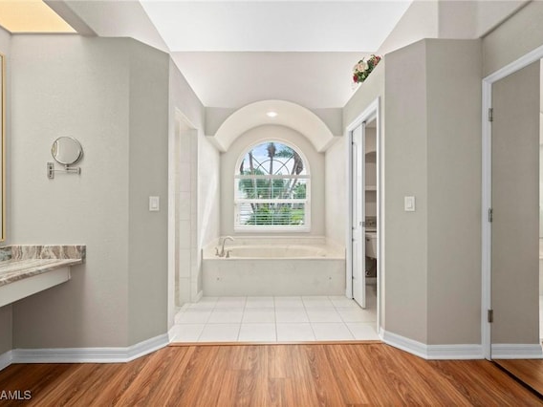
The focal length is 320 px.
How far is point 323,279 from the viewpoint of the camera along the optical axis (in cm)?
413

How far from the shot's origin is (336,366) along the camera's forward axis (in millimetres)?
2355

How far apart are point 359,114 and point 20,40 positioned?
310 cm

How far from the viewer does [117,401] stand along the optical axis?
196 cm

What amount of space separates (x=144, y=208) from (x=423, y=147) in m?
2.28

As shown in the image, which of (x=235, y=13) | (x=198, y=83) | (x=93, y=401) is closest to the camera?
(x=93, y=401)

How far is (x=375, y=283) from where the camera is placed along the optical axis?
4.90 metres

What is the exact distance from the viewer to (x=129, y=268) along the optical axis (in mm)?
2465

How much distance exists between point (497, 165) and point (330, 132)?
2329 mm

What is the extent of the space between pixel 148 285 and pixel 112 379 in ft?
2.25

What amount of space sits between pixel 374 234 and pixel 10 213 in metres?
3.86

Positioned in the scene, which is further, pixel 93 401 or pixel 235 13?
pixel 235 13

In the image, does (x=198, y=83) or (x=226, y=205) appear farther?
(x=226, y=205)

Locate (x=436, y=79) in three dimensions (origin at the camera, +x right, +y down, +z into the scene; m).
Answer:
(1.30, -0.98, 2.51)

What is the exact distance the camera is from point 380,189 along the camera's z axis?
111 inches

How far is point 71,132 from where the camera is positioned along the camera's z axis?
2.46 meters

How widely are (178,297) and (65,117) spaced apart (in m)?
2.36

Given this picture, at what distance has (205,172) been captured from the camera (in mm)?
4410

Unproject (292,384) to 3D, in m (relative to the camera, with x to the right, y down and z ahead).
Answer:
(0.14, 1.22, 2.13)

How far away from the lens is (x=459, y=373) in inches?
89.6

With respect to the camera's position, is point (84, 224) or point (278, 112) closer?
point (84, 224)

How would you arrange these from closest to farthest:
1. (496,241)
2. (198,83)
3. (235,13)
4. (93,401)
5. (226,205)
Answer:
(93,401), (496,241), (235,13), (198,83), (226,205)

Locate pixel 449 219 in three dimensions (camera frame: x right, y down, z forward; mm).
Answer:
(1409, 125, 2508)
